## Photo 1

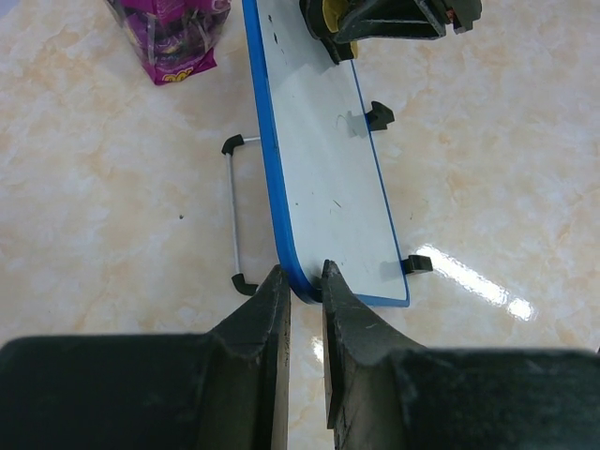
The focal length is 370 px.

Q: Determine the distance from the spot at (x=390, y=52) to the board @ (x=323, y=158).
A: 27.3 centimetres.
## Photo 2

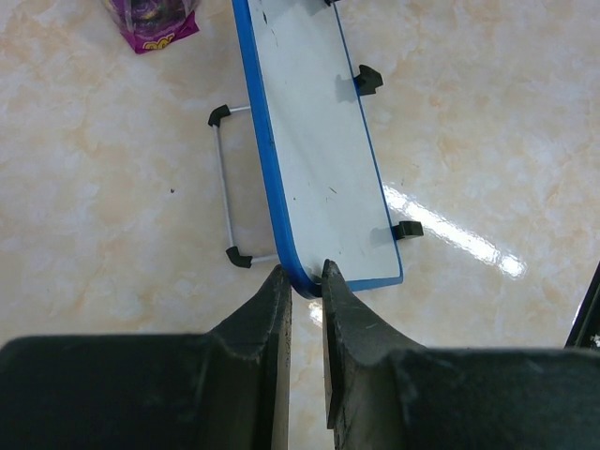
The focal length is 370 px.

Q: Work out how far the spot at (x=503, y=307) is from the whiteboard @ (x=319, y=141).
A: 24.7 centimetres.
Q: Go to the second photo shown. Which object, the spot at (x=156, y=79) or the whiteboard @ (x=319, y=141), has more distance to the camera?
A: The spot at (x=156, y=79).
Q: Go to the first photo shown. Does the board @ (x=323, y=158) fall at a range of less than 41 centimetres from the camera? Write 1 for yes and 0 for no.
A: 1
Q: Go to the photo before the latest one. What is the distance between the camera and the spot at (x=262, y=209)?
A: 34.9 centimetres.
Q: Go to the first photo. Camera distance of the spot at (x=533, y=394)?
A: 3.0 centimetres.
